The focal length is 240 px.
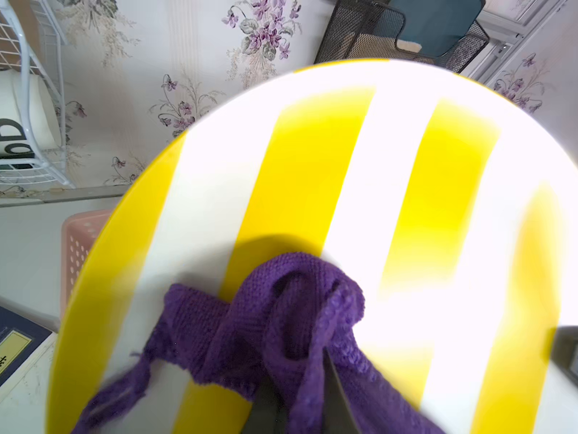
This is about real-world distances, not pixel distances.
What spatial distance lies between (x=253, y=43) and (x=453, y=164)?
396mm

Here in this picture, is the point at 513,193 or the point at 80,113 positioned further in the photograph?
the point at 80,113

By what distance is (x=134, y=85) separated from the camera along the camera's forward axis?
38.4 cm

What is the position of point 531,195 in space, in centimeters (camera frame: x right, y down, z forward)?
(11.2, -0.9, 10.5)

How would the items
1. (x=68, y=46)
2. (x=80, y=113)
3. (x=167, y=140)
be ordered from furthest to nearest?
(x=167, y=140) > (x=80, y=113) > (x=68, y=46)

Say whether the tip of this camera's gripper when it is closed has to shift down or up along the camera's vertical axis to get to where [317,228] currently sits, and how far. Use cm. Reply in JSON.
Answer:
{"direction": "up", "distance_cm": 4.5}

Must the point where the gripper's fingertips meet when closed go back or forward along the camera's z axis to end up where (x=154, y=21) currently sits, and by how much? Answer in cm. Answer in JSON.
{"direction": "forward", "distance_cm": 23.6}

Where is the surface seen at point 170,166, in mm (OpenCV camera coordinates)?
(-45, -18, 95)

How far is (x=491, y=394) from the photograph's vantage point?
97 mm

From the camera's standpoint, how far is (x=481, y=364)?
0.098 metres

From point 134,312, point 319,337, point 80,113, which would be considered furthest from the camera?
point 80,113

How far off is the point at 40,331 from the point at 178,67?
392mm

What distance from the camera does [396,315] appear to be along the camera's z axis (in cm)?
9.9

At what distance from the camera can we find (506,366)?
0.324ft

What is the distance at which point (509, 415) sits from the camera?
9.8 centimetres

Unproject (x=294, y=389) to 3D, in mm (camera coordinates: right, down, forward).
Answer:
(2, 42, 65)

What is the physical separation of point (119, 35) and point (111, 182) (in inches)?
10.41

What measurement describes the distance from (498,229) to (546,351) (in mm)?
53

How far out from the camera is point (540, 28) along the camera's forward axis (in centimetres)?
48.6

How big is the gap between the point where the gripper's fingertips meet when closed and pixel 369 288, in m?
0.035

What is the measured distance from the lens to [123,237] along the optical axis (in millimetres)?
90

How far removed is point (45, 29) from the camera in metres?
0.306

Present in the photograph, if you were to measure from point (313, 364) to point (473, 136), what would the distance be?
0.111 meters

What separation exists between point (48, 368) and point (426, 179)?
1.588 ft

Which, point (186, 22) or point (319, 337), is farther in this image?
point (186, 22)

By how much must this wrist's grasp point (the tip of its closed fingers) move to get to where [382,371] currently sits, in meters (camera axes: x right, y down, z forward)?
(0.032, 0.009, 0.001)

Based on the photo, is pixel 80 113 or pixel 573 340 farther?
pixel 80 113
